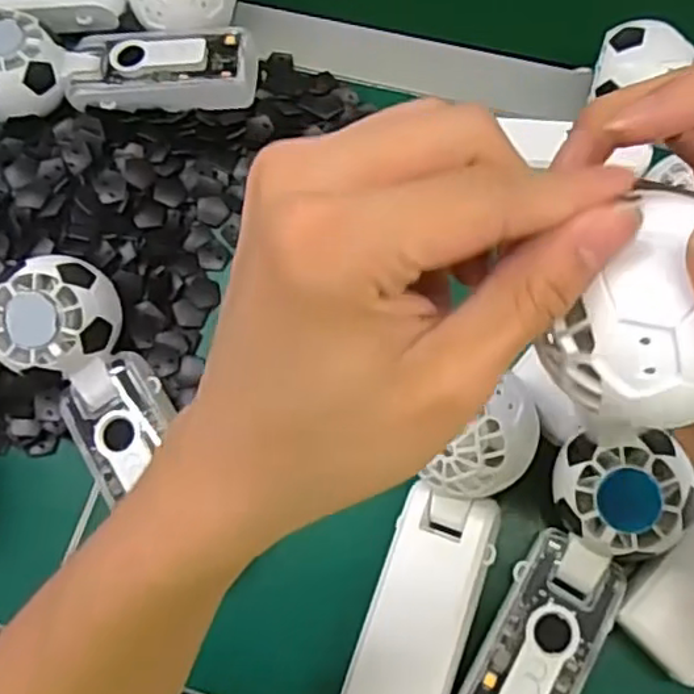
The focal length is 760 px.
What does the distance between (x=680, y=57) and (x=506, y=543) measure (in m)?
0.268

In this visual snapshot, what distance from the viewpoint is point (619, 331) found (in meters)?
0.180

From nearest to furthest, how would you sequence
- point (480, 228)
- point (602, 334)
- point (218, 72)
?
point (480, 228) < point (602, 334) < point (218, 72)

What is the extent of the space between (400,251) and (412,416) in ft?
0.138

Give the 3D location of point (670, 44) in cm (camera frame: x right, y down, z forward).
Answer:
(17.3, -16.1, 37.7)

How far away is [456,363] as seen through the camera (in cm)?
17.3

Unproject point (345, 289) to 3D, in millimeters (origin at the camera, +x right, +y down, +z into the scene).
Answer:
(0, -12, 154)

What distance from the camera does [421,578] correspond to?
1.175ft

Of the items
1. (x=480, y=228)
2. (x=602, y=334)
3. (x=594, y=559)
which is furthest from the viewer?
(x=594, y=559)

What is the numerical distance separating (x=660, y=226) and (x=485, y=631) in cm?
24.8

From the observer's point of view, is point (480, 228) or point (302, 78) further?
point (302, 78)

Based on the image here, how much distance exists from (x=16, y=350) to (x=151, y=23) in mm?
211

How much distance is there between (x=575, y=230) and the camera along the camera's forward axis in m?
0.169

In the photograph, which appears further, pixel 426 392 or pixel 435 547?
pixel 435 547

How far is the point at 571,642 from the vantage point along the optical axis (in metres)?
0.342

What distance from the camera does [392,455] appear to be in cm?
18.8

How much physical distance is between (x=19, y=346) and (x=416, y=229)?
29.6 cm

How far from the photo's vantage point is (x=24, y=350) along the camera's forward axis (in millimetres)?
393

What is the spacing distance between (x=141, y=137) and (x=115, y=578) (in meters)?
0.295

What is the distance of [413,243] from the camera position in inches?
6.15

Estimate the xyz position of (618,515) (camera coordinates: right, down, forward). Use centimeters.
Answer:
(12.0, 7.4, 33.0)

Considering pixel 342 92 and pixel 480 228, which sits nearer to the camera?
pixel 480 228

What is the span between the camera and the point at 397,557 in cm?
36.5
